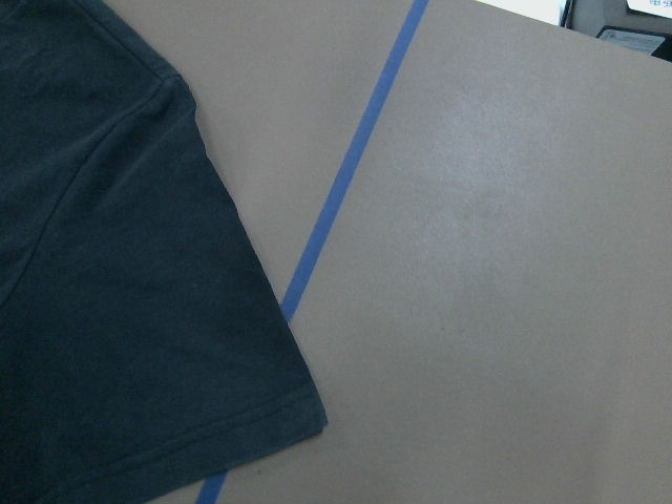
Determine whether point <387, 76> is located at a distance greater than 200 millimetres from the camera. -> yes
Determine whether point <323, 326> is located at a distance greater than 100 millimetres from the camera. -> yes
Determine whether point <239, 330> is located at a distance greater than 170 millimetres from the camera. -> yes
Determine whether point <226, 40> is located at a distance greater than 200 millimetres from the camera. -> yes
